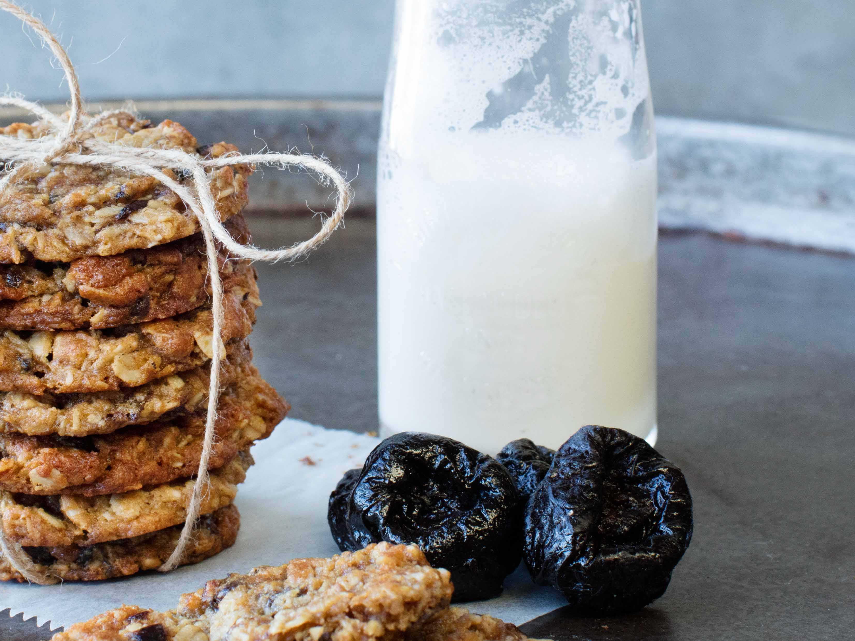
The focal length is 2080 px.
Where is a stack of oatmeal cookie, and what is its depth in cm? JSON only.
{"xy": [70, 360], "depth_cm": 36.6}
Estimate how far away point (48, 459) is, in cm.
37.2
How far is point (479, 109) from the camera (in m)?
0.416
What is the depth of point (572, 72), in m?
0.414
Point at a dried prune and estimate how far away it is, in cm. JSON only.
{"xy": [435, 508], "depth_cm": 38.3}
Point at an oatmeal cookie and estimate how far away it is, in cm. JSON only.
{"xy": [99, 453], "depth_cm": 37.5}
